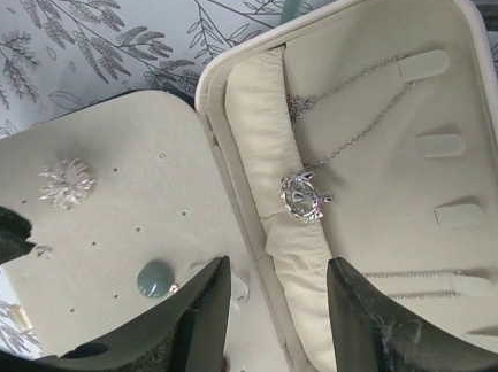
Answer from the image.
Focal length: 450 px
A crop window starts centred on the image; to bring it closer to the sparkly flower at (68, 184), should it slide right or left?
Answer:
Left.
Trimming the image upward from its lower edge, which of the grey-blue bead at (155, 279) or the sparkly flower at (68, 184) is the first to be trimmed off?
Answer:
The grey-blue bead.
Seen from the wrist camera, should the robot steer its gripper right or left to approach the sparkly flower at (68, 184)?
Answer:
Left.
